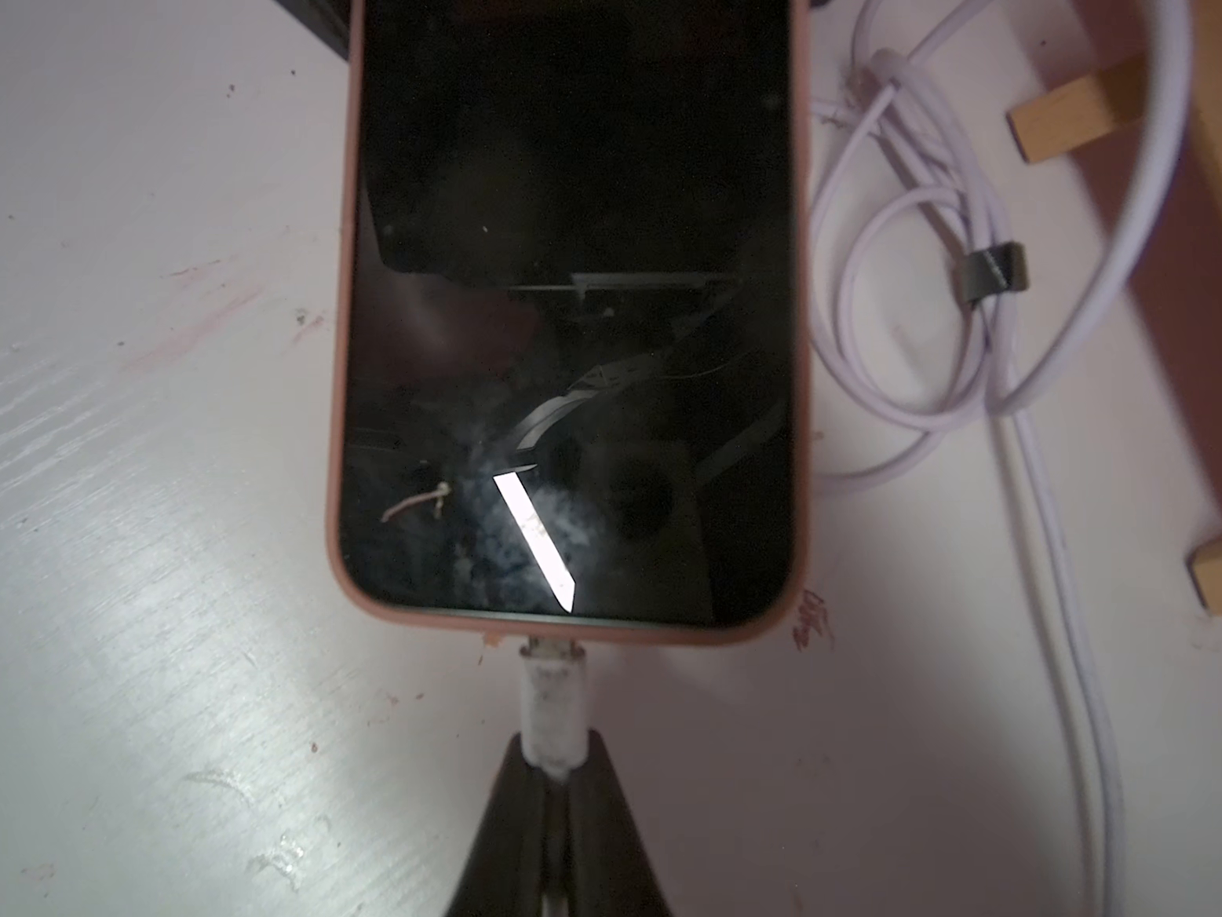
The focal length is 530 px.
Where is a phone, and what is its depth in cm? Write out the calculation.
Pixel: (571, 446)
Edges: (339, 317), (806, 322)
Span in the image = sqrt((806 - 339)^2 + (322 - 317)^2) = 467 px
Physical span ≈ 7.2 cm
Depth = focal length * physical span / span in the image = 530 * 7.2 / 467 = 8.2 cm
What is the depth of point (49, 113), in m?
0.123
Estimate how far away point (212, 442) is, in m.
0.123
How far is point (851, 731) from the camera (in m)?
0.150
